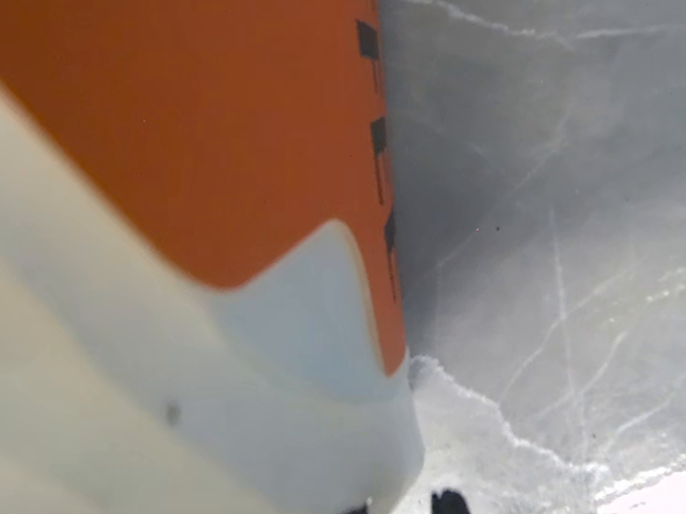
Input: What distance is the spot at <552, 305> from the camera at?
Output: Close to 12.9 cm.
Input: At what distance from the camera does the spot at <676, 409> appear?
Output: Its depth is about 12.9 cm.
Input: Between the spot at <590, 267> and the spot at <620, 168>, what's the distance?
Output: I get 2.0 cm.
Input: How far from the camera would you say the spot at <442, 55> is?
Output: Looks like 12.2 cm.
